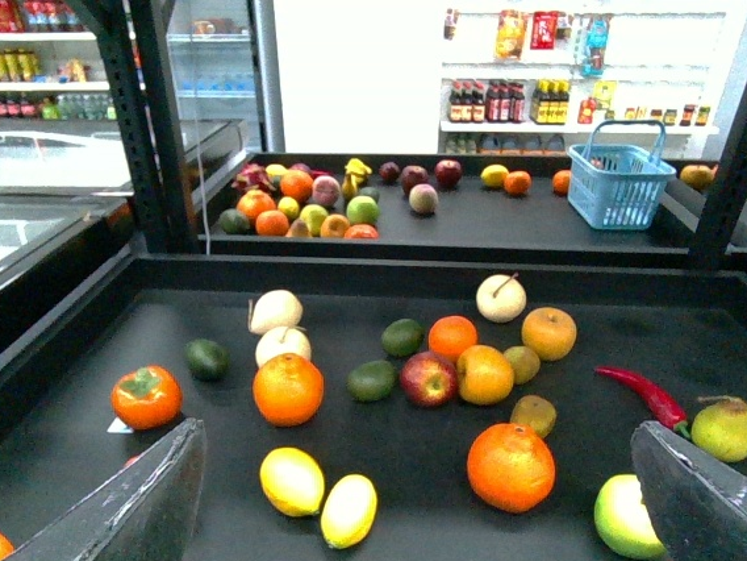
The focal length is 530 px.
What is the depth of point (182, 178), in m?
1.095
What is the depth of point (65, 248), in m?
1.003
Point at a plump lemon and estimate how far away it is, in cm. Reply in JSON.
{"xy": [493, 177], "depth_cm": 182.5}
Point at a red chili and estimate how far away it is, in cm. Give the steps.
Location: (656, 398)
Opposite edges: (612, 366), (687, 426)
Size in the image = √((687 - 612)² + (426 - 366)²) = 96 px
Actual size ≈ 14.3 cm
Distance = focal length · actual size / size in the image = 530 · 14.3 / 96 = 78.9 cm
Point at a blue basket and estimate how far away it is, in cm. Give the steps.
Location: (618, 181)
Opposite edges: (572, 175), (674, 175)
Size in the image = 674 - 572 = 102 px
Actual size ≈ 28.7 cm
Distance = focal length · actual size / size in the image = 530 · 28.7 / 102 = 149.1 cm
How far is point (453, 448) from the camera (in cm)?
70.9
